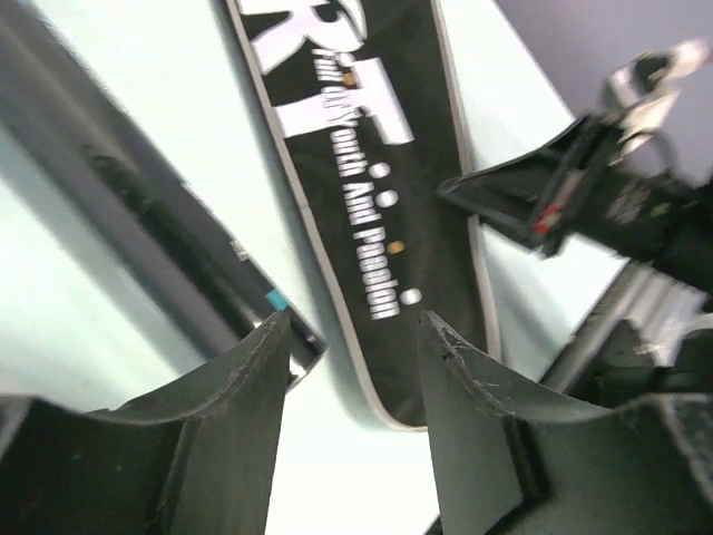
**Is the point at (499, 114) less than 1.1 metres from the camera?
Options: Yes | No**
Yes

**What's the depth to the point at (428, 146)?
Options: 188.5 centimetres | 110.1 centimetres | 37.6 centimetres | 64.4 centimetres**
37.6 centimetres

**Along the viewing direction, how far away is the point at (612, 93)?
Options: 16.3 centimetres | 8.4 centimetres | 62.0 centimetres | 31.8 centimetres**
31.8 centimetres

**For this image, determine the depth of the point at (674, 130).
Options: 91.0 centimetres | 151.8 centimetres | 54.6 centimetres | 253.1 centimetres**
54.6 centimetres

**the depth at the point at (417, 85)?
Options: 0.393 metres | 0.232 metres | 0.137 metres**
0.393 metres

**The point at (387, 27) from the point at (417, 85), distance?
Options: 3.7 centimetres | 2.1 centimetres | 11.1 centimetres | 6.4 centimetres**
6.4 centimetres

